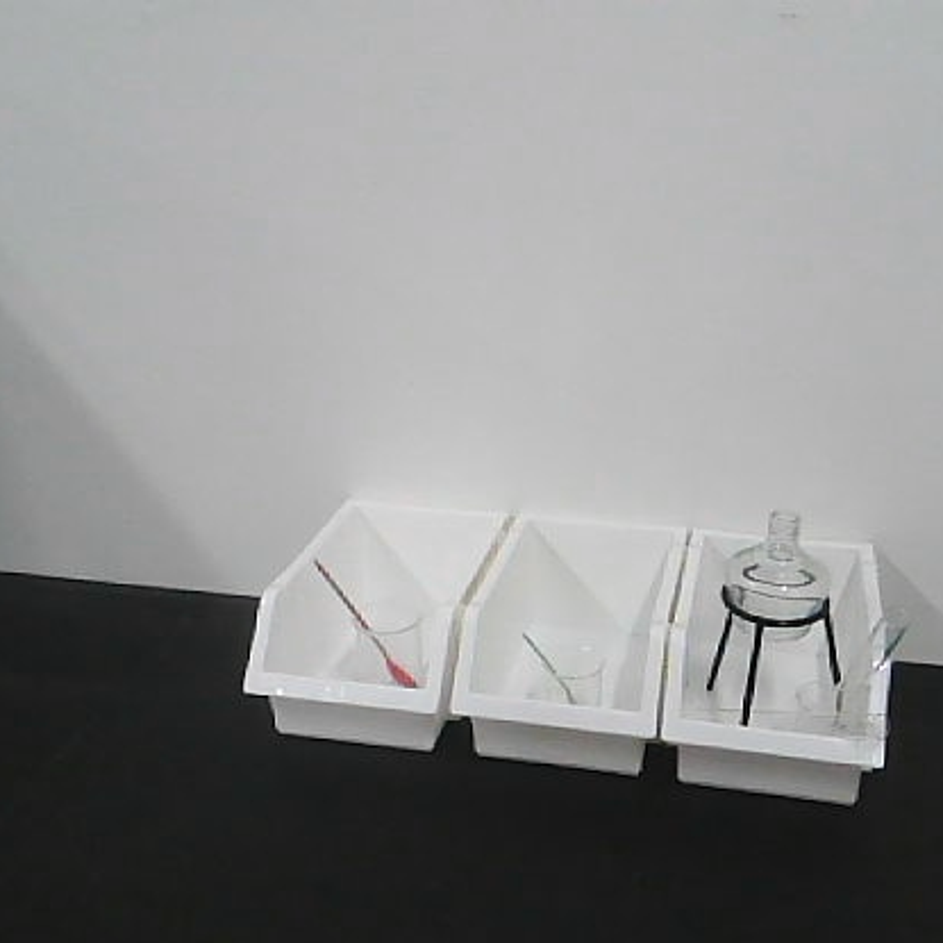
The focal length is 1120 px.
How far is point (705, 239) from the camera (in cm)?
88.3
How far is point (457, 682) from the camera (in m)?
0.854
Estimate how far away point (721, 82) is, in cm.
83.6
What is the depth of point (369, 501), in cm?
103.2
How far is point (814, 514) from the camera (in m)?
0.953
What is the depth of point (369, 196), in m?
0.921
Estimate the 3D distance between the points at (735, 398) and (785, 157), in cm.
19.2
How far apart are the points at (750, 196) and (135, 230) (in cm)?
53.5
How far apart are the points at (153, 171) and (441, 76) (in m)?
0.272
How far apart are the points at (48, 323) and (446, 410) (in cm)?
38.8
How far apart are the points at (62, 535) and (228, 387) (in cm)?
26.5
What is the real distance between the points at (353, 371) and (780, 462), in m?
0.380
